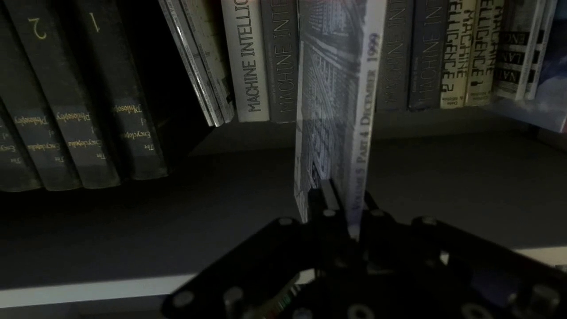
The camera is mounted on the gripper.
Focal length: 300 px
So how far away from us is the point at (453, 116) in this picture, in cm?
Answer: 53.6 cm or so.
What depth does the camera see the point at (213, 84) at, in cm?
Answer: 33.0 cm from the camera.
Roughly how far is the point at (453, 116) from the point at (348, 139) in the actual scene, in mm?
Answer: It comes to 508 mm.
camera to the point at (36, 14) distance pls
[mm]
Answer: 255 mm, roughly.
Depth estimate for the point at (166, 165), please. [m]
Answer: The depth is 0.326 m.
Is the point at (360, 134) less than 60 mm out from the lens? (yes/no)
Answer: No
